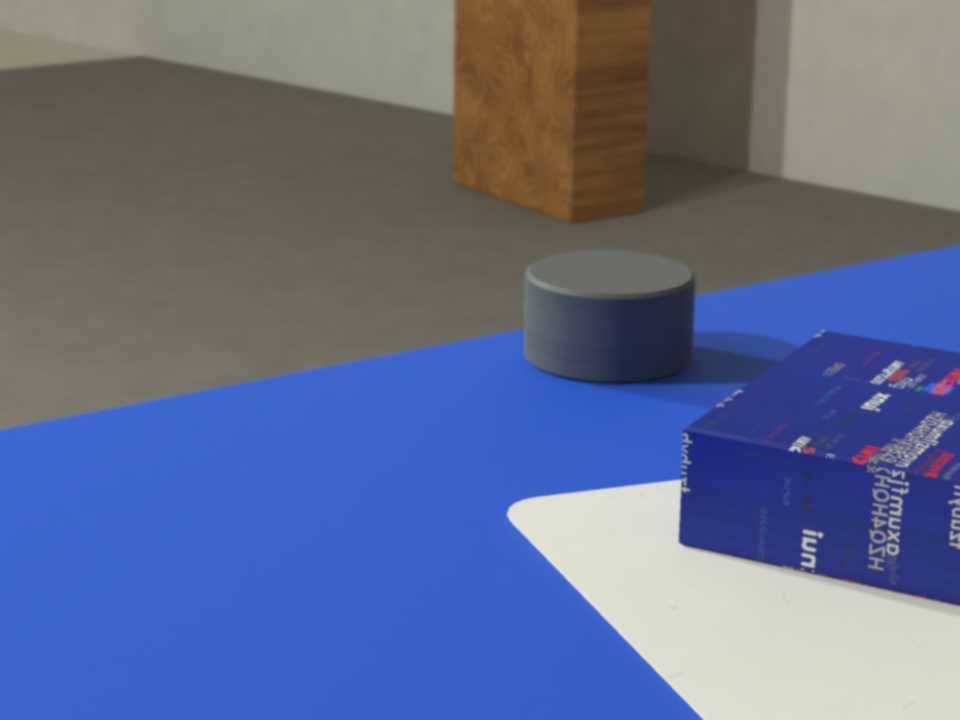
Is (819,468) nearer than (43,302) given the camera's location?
Yes

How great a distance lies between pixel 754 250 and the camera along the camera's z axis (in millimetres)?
3518

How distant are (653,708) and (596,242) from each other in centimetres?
317.6

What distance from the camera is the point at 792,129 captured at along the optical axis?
3.987m

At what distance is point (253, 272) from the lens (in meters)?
3.352

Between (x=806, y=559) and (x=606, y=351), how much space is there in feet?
0.424

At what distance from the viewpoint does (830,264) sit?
11.291 feet

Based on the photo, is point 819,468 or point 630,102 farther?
point 630,102

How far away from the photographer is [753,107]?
403.4cm

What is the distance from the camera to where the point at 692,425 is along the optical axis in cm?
45.6

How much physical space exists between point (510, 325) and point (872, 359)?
260.1 cm

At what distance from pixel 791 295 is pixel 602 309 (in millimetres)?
109

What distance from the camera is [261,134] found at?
433.1cm

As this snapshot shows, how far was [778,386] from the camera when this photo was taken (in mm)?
481

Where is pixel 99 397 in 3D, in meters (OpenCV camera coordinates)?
(-0.490, 0.048, 2.775)

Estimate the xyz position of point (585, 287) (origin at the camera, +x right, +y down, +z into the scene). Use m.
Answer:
(0.028, -0.019, 0.567)

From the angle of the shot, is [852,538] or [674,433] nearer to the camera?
[852,538]

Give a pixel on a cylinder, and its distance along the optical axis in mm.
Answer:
[609,316], 562 mm
